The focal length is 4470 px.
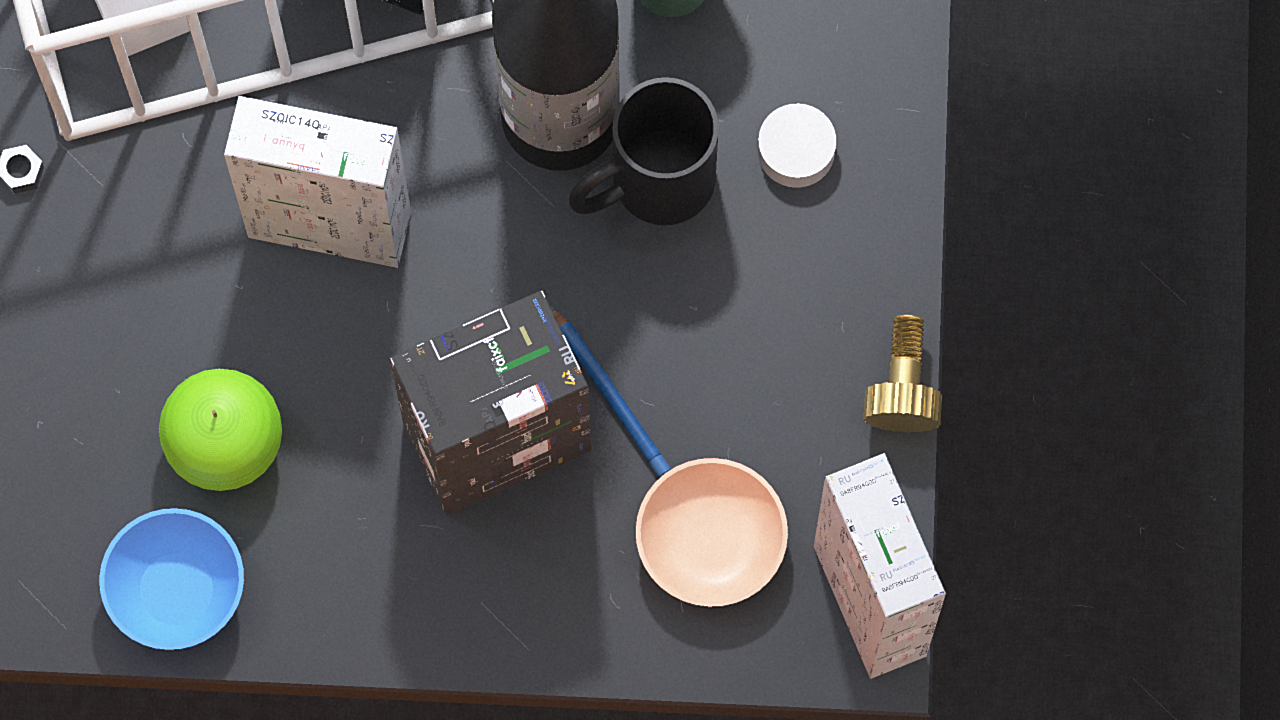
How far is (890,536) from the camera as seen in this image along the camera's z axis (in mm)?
2597

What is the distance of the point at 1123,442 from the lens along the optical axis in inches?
148.17

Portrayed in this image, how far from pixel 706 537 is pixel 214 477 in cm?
30.7

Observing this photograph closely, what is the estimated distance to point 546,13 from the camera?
2.627 metres

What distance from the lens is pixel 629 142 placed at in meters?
2.842

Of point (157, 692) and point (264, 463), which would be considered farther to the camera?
point (157, 692)

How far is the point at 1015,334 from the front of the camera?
3.789 metres

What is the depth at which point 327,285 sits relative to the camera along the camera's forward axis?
2828 mm

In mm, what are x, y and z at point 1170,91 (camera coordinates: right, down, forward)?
(457, -231, 3846)

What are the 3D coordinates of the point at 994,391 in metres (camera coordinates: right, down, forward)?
(0.300, 0.027, 3.775)

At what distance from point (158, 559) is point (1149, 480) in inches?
47.98

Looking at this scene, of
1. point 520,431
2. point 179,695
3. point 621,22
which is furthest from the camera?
point 179,695

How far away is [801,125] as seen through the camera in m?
2.834

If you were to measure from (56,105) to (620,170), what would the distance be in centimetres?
35.5

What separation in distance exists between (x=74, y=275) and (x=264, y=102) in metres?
0.225

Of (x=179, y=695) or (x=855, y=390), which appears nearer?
(x=855, y=390)

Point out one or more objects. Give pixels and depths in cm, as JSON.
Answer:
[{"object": "box", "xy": [877, 566], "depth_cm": 259.2}, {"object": "mug", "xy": [657, 155], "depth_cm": 284.7}]

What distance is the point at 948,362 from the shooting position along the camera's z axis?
3782mm
